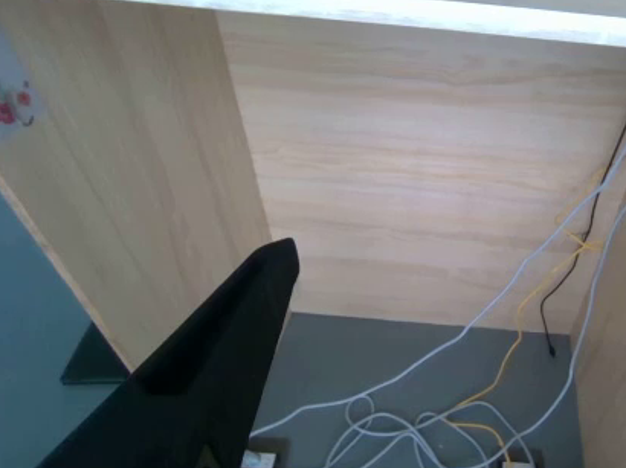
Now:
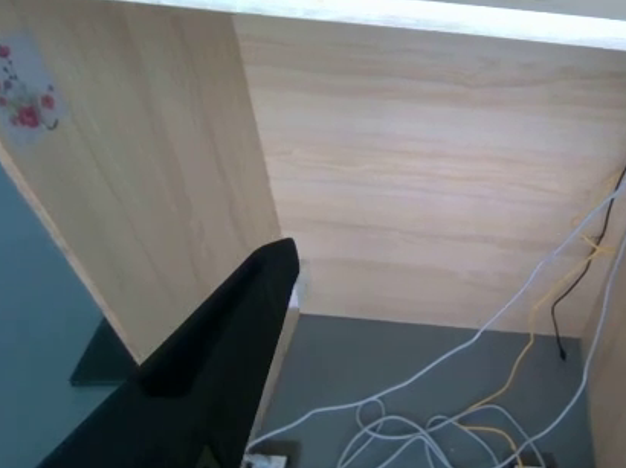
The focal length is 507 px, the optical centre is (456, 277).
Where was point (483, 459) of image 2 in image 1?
[471, 455]
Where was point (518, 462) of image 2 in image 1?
[506, 458]
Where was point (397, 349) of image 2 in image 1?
[387, 347]
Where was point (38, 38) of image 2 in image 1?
[13, 35]
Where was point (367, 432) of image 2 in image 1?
[356, 429]
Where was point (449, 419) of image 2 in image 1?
[438, 416]
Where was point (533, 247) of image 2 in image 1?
[520, 244]
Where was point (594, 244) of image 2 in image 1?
[580, 240]
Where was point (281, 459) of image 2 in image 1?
[270, 456]
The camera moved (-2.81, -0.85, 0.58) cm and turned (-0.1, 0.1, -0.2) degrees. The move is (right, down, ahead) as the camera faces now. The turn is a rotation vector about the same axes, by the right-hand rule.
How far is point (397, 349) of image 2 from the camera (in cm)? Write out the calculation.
Same point in image 1: (387, 347)
Lens distortion: small
With the camera's turn undone = (387, 347) rotated by (0.1, -0.1, 0.2) degrees = (386, 346)
Disparity in x = 386 − 397 = -11 px
Pixels from centre = 386 − 456 = -70 px
Depth = (focal length × move right − pixels from centre × move ahead) / disparity = (507 × (-2.81) − (-70) × 0.58) / (-11) = (-1424.67 − (-40.6)) / (-11) = -1384.07 / (-11) = 125.8 cm
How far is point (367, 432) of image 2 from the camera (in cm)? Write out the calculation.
Same point in image 1: (356, 429)
Lens distortion: small
With the camera's turn undone = (356, 429) rotated by (0.1, -0.1, 0.2) degrees = (355, 428)
Disparity in x = 355 − 367 = -12 px
Pixels from centre = 355 − 456 = -101 px
Depth = (focal length × move right − pixels from centre × move ahead) / disparity = (507 × (-2.81) − (-101) × 0.58) / (-12) = (-1424.67 − (-58.58)) / (-12) = -1366.09 / (-12) = 113.8 cm
